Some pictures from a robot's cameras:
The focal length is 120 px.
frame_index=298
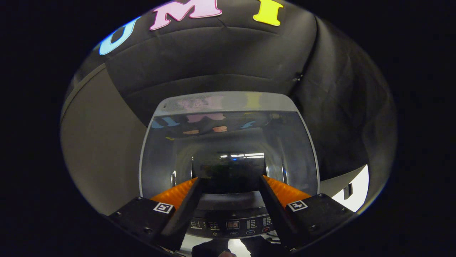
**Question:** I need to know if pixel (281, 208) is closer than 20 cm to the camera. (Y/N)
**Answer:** Y

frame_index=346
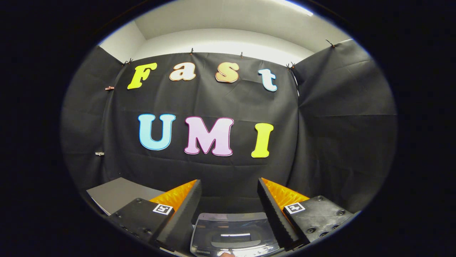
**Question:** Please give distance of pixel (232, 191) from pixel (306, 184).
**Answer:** 60.8 cm

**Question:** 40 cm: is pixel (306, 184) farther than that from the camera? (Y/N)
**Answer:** Y

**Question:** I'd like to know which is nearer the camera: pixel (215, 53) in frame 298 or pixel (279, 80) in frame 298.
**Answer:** pixel (215, 53) in frame 298

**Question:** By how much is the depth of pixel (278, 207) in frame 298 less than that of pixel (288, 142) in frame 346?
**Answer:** 81.1 cm

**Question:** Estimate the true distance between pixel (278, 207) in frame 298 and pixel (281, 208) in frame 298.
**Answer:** 0.3 cm

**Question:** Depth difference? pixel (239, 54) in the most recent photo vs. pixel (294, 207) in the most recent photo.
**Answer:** 79.5 cm

